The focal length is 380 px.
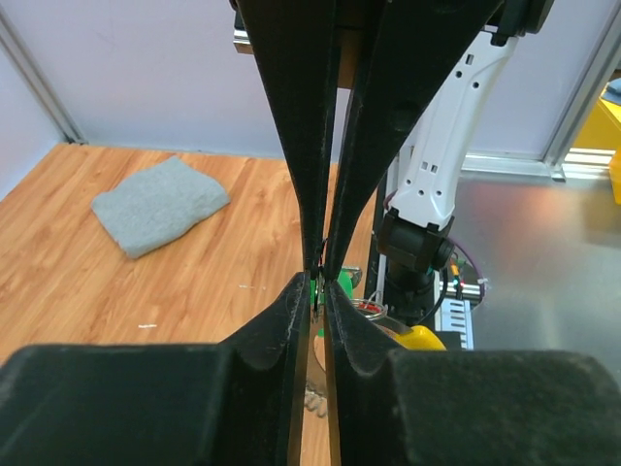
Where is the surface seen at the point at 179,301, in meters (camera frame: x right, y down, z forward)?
(-0.201, 0.095, 0.554)

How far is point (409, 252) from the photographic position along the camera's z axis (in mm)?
441

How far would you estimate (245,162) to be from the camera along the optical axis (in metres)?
0.747

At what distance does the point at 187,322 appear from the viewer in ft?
1.741

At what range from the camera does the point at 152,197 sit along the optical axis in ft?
2.195

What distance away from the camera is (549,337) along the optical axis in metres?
0.487

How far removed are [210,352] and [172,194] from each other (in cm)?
68.6

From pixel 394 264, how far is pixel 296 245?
171mm

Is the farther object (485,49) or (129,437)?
(485,49)

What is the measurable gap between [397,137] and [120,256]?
61.7cm

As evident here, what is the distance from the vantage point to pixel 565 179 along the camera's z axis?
26.36 inches

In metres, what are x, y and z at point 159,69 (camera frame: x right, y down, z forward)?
(-0.296, -0.315, 0.709)

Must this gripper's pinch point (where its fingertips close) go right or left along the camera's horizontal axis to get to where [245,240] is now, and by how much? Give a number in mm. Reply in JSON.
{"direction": "left", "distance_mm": 116}

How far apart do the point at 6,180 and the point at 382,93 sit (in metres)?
0.902

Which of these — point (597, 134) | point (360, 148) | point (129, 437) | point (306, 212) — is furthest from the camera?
point (597, 134)

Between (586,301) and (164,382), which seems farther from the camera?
(586,301)

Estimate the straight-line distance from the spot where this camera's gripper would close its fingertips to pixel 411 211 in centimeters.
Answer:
29.8

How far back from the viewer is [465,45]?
78 millimetres

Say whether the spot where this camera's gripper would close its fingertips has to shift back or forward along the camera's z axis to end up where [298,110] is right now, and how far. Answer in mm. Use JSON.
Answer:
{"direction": "back", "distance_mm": 51}

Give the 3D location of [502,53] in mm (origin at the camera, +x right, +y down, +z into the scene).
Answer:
(157, -155, 318)

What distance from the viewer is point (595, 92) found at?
1.921 ft

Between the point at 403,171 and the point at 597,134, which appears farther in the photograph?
the point at 597,134

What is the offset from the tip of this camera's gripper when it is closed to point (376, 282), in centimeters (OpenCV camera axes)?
(8.9, 5.0, 40.7)

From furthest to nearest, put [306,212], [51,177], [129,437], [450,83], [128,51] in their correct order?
[51,177], [128,51], [450,83], [306,212], [129,437]

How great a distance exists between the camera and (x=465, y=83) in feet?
1.109

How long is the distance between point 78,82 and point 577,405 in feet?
3.105

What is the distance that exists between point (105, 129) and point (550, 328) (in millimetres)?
932
